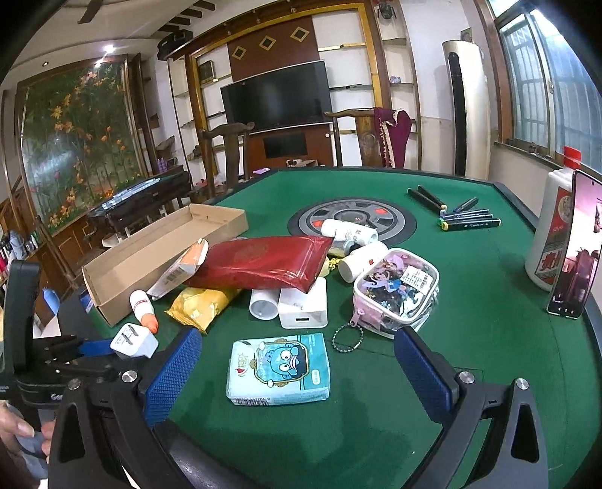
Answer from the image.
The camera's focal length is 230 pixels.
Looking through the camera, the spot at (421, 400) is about 72 mm away.
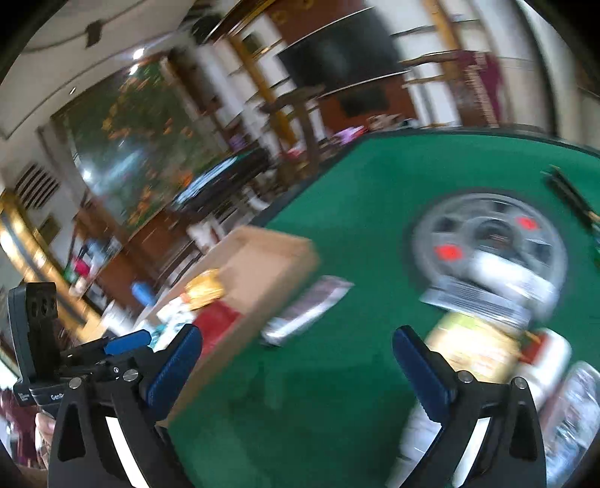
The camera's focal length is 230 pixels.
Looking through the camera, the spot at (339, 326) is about 211 mm away.
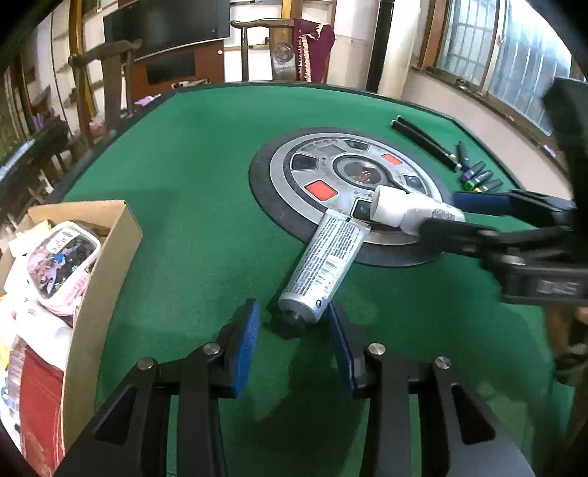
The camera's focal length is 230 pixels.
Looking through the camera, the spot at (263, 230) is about 167 mm away.
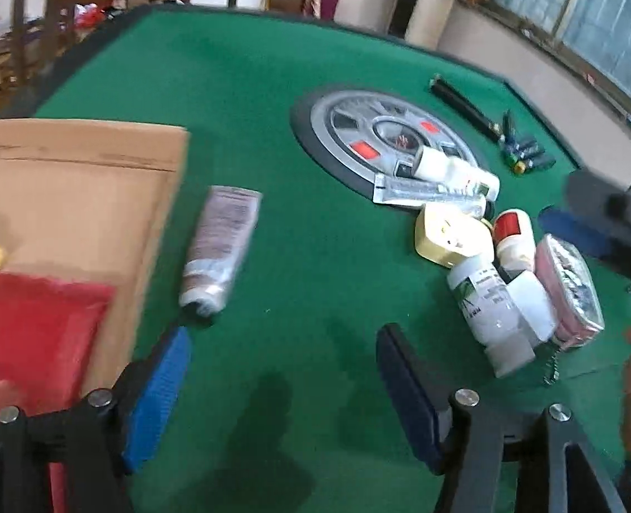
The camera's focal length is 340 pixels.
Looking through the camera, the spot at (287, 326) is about 185 mm away.
